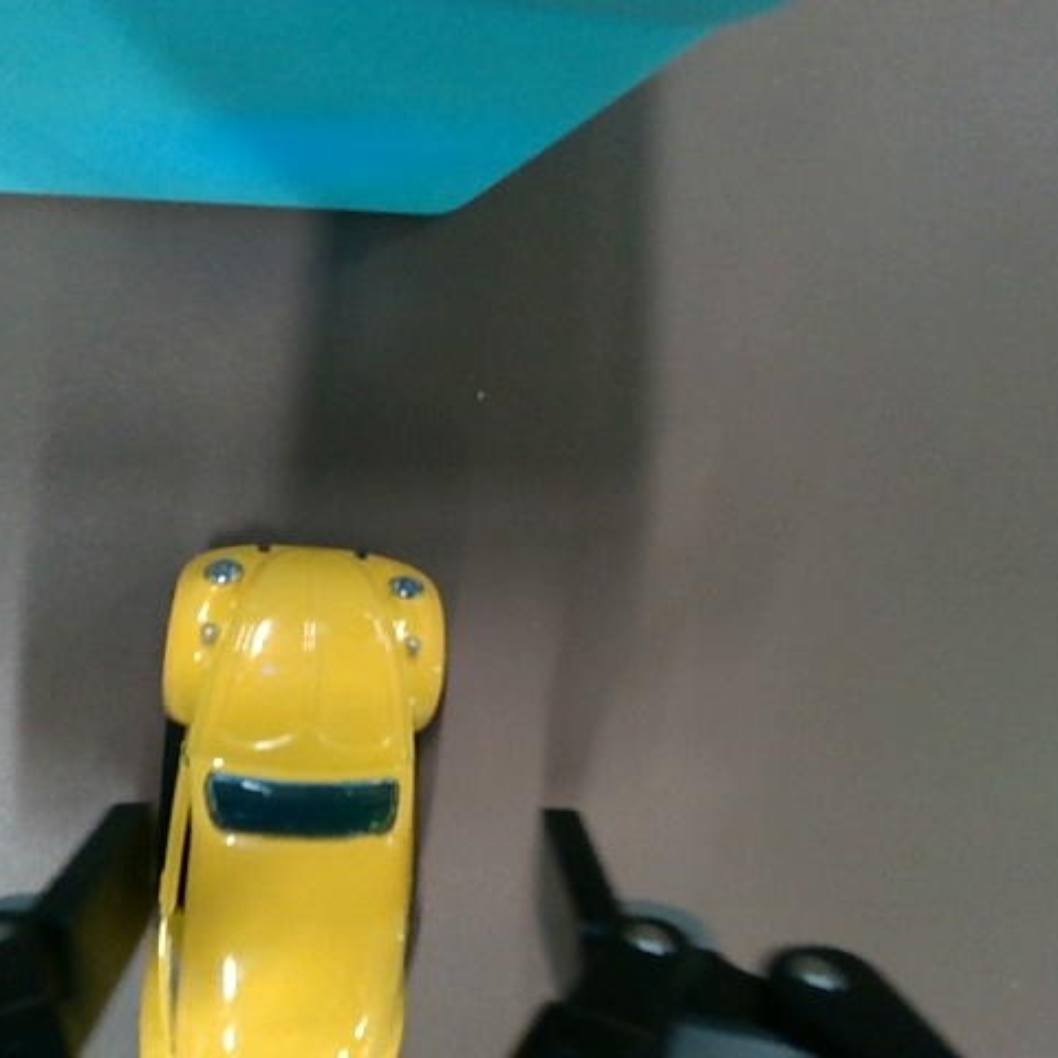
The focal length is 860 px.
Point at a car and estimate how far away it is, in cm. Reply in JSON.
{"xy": [303, 651], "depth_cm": 13.5}
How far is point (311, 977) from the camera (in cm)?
13.1
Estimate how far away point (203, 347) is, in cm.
15.6
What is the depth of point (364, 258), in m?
0.16
